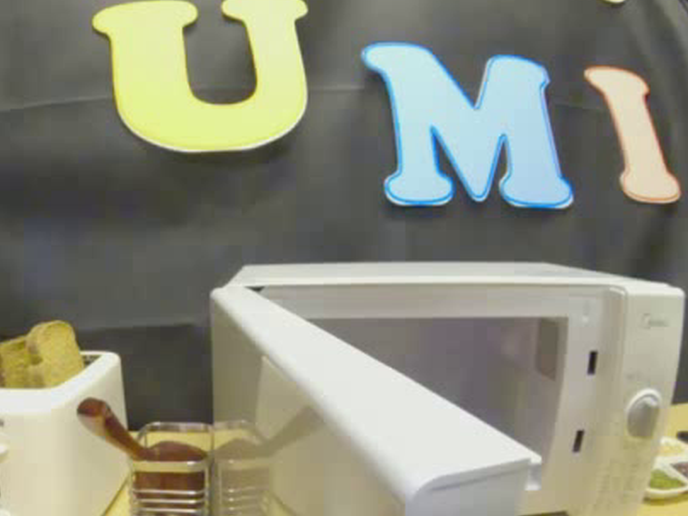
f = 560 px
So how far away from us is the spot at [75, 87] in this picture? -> 0.763 m
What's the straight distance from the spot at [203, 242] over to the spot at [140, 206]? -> 0.113 m
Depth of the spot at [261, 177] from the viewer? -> 0.831 m
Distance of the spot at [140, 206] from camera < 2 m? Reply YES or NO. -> YES
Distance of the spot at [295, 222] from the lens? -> 0.847 m
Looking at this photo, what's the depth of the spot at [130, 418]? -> 0.753 m
